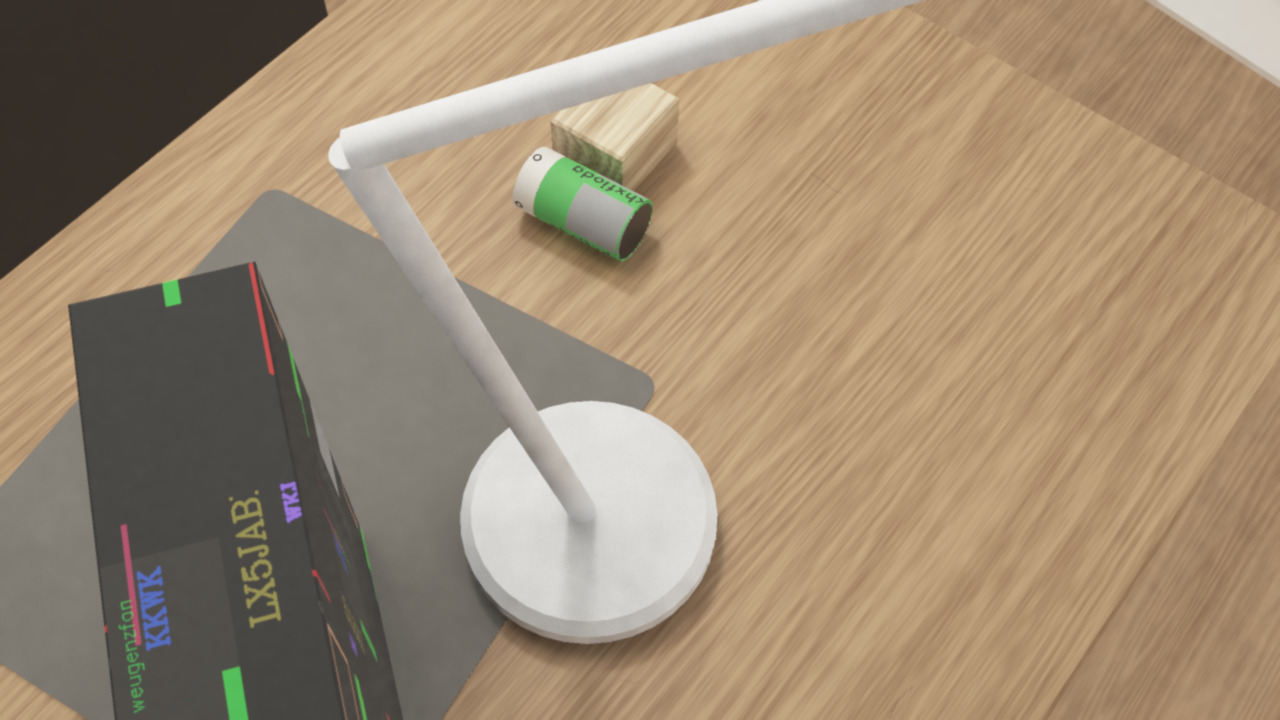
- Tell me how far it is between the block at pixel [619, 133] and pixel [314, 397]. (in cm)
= 19.3
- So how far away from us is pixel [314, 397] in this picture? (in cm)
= 64.8
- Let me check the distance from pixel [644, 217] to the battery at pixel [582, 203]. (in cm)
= 3.2
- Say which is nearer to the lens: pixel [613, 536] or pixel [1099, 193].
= pixel [613, 536]
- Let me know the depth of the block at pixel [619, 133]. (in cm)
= 68.3
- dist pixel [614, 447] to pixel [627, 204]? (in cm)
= 12.3
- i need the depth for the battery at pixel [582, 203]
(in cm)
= 66.9
